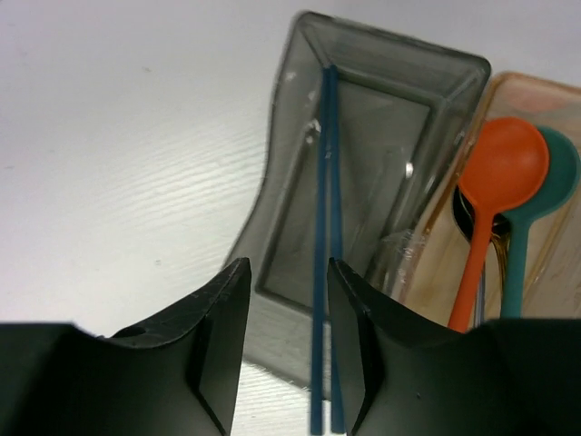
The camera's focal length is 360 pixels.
In terms of horizontal position, is the gripper to the right of the orange spoon at pixel <507, 165>? Answer: no
As seen in the picture, which way should the gripper move horizontally to close the gap between itself and the teal utensil at pixel <561, 181>? Answer: right
